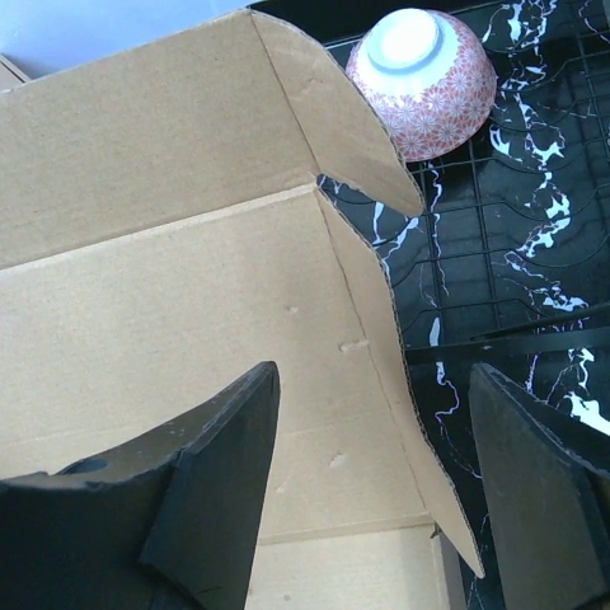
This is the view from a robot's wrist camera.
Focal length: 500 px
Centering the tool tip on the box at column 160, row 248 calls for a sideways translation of 3.2 inches left.
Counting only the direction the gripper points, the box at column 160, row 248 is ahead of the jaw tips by 2.3 inches.
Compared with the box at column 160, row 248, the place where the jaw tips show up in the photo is lower.
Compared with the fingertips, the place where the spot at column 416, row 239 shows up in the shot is higher.
